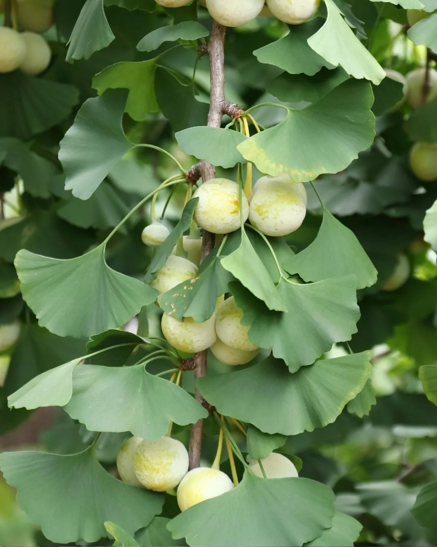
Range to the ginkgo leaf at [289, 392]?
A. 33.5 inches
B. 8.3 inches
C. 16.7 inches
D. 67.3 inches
C
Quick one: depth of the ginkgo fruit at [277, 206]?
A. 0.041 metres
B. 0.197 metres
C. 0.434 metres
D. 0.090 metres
C
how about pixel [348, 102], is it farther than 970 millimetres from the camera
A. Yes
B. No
B
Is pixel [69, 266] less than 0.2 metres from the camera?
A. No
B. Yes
A
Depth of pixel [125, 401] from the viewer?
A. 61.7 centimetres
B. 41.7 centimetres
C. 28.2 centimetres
B
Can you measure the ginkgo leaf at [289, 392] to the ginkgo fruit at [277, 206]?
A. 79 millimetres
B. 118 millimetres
A
